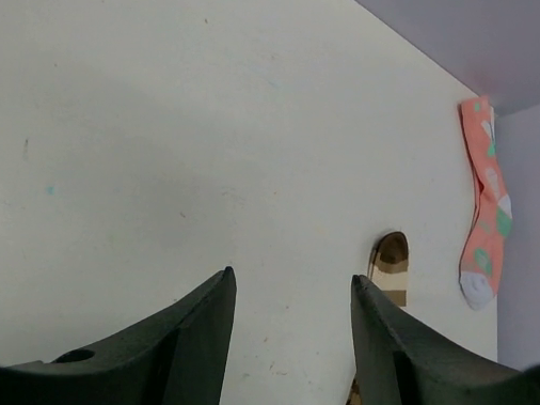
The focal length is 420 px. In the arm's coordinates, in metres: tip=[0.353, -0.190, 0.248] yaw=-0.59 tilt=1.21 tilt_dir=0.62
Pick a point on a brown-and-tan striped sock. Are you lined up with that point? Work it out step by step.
Brown-and-tan striped sock: at (387, 269)
Where the gripper would land if it went straight down: (96, 295)
Offset right in the picture: about 0.340 m
Offset up in the picture: about 0.042 m
Picture right, in the arm's axes = (cos(yaw), sin(yaw)) = (cos(-0.59), sin(-0.59)) = (0.831, -0.556)
Picture up, in the arm's axes = (-sin(yaw), cos(yaw)) = (0.556, 0.831)
Move = offset right * picture right + offset up * picture up = 0.340 * (0.831, -0.556) + 0.042 * (0.556, 0.831) = (0.306, -0.154) m
Goal = tip + move = (0.353, -0.190) + (0.306, -0.154) = (0.659, -0.344) m
Length of the move = sqrt(0.306^2 + (-0.154)^2) = 0.343 m
Lined up (within 0.02 m)? 0.343 >= 0.02, so no
